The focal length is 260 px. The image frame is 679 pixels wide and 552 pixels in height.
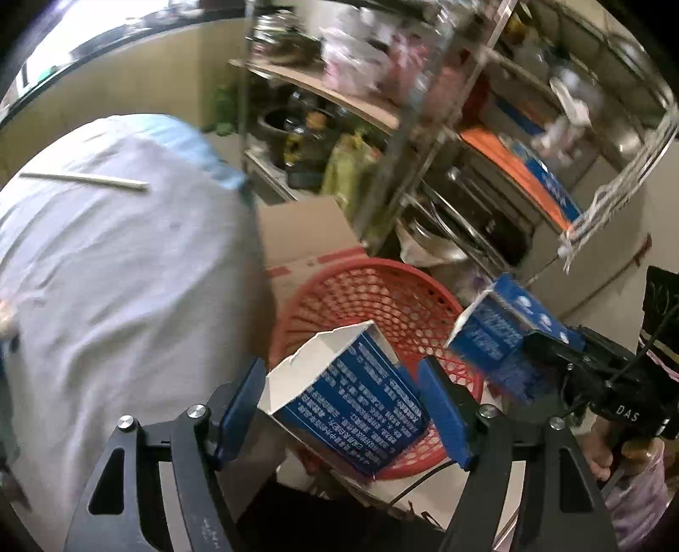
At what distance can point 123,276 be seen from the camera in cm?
17.3

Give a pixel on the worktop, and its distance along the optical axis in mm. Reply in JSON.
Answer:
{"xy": [127, 263], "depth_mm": 180}

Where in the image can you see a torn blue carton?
[356, 395]

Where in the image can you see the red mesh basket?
(382, 288)

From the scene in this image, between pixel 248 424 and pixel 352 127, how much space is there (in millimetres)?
818

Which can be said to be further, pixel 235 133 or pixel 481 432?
pixel 235 133

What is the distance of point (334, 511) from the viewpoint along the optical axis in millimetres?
212

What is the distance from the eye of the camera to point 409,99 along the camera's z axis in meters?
0.352

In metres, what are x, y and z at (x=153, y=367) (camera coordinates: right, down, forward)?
(-0.133, 0.054, 0.147)

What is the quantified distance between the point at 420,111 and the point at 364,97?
197mm

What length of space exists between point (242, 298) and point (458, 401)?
17.2cm

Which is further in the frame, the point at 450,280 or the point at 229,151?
the point at 229,151

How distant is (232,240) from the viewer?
0.673ft

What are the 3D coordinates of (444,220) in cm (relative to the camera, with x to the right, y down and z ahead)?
(23.7, -15.9, 53.3)

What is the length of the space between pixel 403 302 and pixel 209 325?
0.250m

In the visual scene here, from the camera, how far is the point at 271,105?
0.878 meters

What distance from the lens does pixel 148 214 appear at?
8.13 inches

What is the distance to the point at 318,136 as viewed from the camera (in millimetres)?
655

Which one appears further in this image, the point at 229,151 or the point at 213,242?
the point at 229,151

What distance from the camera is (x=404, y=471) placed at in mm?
197
